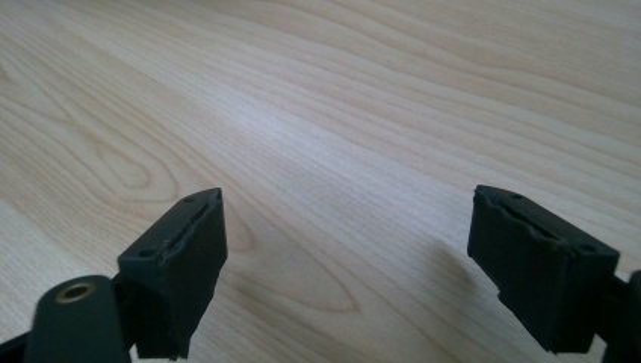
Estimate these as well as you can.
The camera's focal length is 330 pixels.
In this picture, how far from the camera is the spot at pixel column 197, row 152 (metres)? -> 0.133 m
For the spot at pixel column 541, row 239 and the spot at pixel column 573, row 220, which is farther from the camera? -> the spot at pixel column 573, row 220
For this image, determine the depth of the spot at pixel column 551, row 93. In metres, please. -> 0.140 m
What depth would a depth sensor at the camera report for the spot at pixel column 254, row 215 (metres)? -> 0.119 m
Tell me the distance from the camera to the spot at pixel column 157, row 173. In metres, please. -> 0.129 m
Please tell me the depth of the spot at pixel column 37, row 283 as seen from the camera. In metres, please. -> 0.110 m
